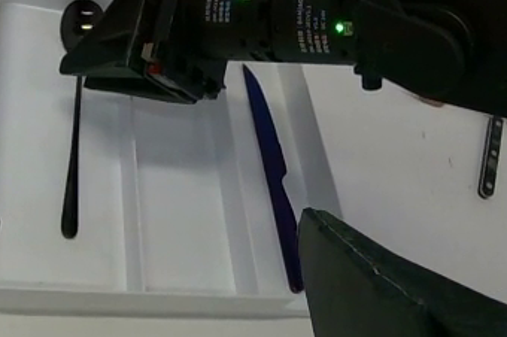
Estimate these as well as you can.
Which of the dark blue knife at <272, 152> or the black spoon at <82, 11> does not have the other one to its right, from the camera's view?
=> The dark blue knife
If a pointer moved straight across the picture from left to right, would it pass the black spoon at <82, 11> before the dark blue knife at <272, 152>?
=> Yes
